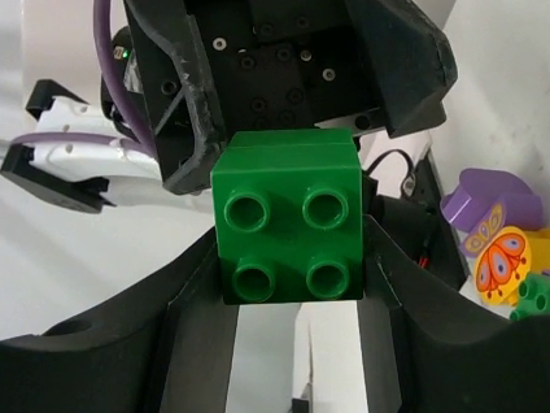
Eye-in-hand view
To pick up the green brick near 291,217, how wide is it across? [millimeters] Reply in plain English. To grasp the green brick near 291,217, the gripper must open about 31 mm.
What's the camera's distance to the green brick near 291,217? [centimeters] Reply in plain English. The depth of the green brick near 291,217 is 11.0 cm.
